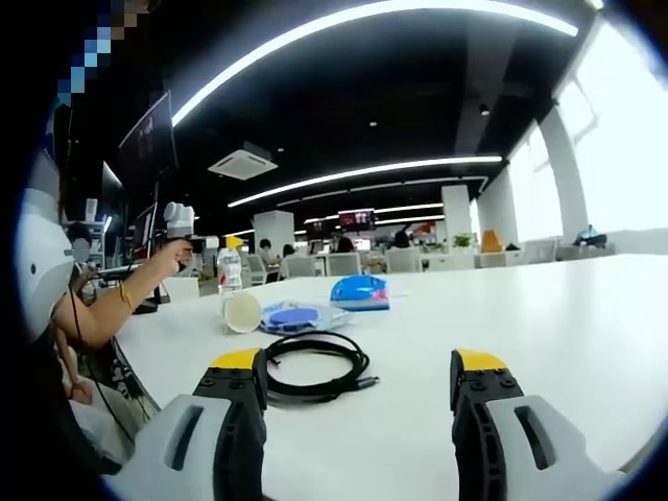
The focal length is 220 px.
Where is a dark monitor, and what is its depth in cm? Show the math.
Position in the image: (360, 219)
Endpoints: (339, 221), (374, 219)
Size in pixels = √((374 - 339)² + (221 - 219)²) = 35 px
Real size ≈ 66.7 cm
Distance = focal length · real size / size in pixels = 220 · 66.7 / 35 = 419.3 cm
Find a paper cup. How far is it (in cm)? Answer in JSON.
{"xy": [242, 310], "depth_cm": 35.9}
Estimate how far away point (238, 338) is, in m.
0.314
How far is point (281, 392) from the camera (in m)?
0.160
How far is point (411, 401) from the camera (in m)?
0.151
